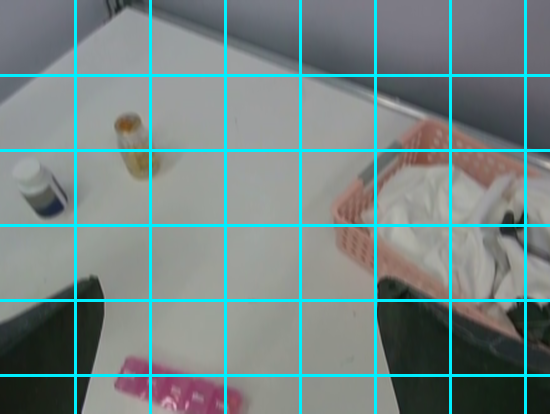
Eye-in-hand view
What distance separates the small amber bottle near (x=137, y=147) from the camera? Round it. Seen from the camera, the small amber bottle near (x=137, y=147) lies at a depth of 68 centimetres.
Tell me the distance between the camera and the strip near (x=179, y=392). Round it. The strip near (x=179, y=392) lies at roughly 52 centimetres from the camera.
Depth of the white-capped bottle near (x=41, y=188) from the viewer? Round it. The white-capped bottle near (x=41, y=188) has a depth from the camera of 64 centimetres.
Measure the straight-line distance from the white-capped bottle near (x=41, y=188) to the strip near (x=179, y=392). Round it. The strip near (x=179, y=392) lies at a distance from the white-capped bottle near (x=41, y=188) of about 33 centimetres.
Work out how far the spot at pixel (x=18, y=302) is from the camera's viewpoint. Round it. Along the camera's viewing axis, the spot at pixel (x=18, y=302) is 61 centimetres out.
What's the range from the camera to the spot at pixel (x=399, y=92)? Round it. From the lens, the spot at pixel (x=399, y=92) is about 82 centimetres away.
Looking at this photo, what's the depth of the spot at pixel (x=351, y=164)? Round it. The camera sees the spot at pixel (x=351, y=164) at a depth of 73 centimetres.
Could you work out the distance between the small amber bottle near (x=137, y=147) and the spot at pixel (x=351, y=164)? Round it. The real-world distance between the small amber bottle near (x=137, y=147) and the spot at pixel (x=351, y=164) is approximately 31 centimetres.
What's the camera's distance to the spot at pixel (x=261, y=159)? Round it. In camera coordinates, the spot at pixel (x=261, y=159) has a depth of 74 centimetres.
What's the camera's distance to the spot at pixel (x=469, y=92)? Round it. Relative to the camera, the spot at pixel (x=469, y=92) sits at a depth of 75 centimetres.
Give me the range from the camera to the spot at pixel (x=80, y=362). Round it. Measured from the camera, the spot at pixel (x=80, y=362) is 12 centimetres away.
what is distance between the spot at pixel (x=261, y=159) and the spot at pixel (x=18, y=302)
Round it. The distance of the spot at pixel (x=261, y=159) from the spot at pixel (x=18, y=302) is about 39 centimetres.
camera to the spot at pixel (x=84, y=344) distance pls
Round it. The camera sees the spot at pixel (x=84, y=344) at a depth of 13 centimetres.
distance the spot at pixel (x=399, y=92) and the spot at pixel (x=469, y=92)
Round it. The estimated distance from the spot at pixel (x=469, y=92) to the spot at pixel (x=399, y=92) is 11 centimetres.
